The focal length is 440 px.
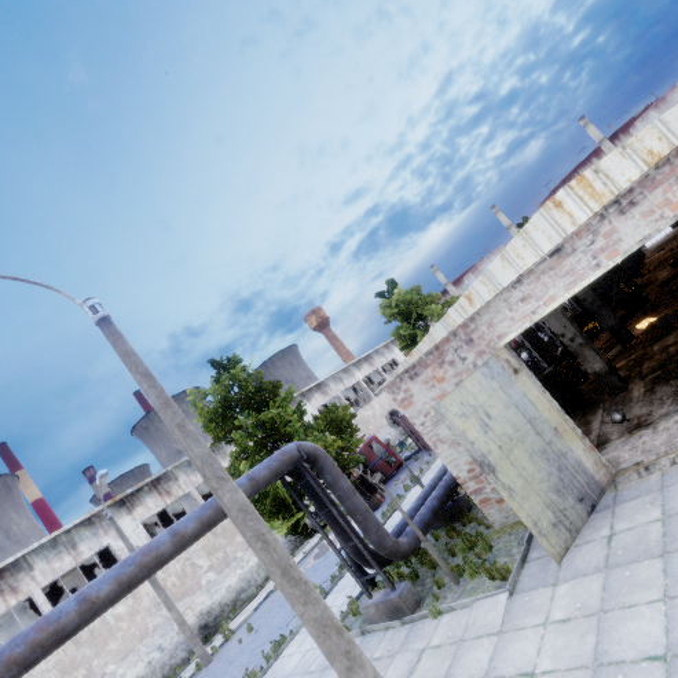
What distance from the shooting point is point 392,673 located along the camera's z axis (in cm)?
890

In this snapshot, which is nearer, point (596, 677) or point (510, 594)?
point (596, 677)

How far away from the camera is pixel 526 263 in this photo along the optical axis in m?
9.48

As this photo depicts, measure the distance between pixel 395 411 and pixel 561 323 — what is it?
3274cm

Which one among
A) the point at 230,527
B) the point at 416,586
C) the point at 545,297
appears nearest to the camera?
the point at 545,297

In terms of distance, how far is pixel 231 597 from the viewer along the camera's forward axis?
26.4 m

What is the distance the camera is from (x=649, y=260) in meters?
37.6

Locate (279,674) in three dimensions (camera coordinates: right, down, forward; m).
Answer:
(-1.85, 10.55, 13.04)

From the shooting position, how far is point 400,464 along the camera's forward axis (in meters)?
32.6

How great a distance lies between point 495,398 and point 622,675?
519cm

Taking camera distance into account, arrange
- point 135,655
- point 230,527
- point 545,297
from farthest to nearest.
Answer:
point 230,527 → point 135,655 → point 545,297

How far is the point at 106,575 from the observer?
7711mm

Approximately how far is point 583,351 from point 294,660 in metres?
13.7

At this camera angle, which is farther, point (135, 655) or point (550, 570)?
point (135, 655)

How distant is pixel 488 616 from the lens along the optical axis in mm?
8349

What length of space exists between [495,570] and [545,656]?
2.65 m

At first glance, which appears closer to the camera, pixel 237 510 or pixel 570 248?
pixel 237 510

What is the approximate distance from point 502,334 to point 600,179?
3.63 m

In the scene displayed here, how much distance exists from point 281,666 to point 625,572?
11.5m

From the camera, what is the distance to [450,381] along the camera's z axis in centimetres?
1144

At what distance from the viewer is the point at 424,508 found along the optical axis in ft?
44.1

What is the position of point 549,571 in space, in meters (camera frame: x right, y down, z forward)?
(4.20, 4.67, 8.44)

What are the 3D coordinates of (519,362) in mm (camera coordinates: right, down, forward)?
(4299, 607, 10454)
